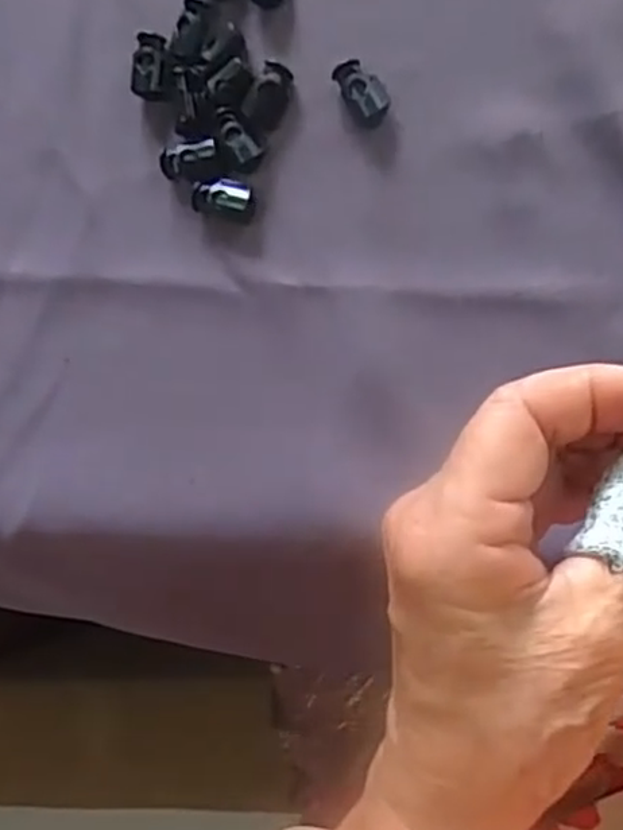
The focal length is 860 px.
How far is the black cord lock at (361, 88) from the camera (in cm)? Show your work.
Opposite edges: (344, 61), (378, 125)
True size ≈ 2.4 cm
Size in pixels = √((378 − 344)² + (125 − 61)²) = 72 px
Depth = focal length × true size ÷ size in pixels = 860 × 2.4 ÷ 72 = 28.7 cm
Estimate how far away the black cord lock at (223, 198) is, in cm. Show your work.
Opposite edges: (192, 189), (256, 207)
True size ≈ 2.2 cm
Size in pixels = √((256 − 192)² + (207 − 189)²) = 66 px
Depth = focal length × true size ÷ size in pixels = 860 × 2.2 ÷ 66 = 28.7 cm
